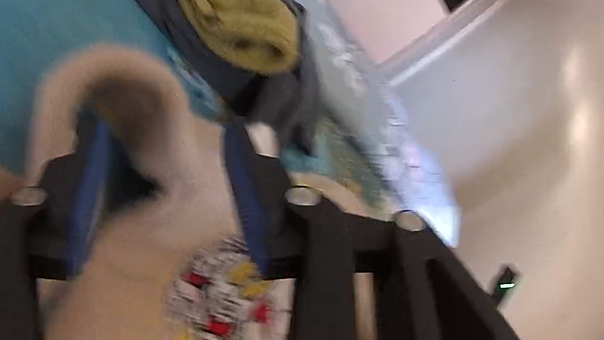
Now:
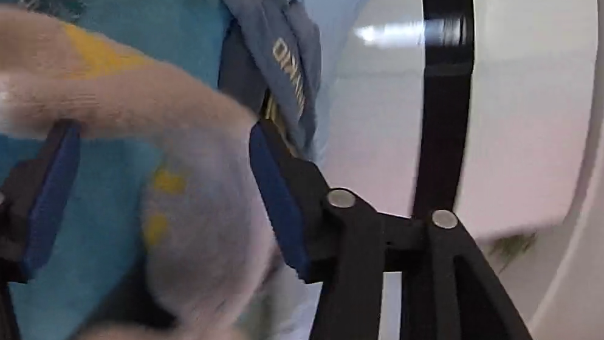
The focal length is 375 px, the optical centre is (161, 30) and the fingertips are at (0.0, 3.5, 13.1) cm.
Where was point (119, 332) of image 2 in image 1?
[113, 218]
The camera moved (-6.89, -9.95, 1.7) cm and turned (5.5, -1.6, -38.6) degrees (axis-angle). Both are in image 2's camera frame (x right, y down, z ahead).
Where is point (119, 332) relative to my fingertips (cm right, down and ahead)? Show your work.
Same point in image 1: (113, 218)
Lens distortion: too large to triangulate
Depth ≈ 19.2 cm
Right of the camera ≈ -2.9 cm
Down from the camera ≈ 20.4 cm
Offset = (right, down, depth) - fingertips = (-2.9, 20.4, 19.2) - (0.0, 3.5, 13.1) = (-2.9, 16.9, 6.1) cm
Between the fingers? no
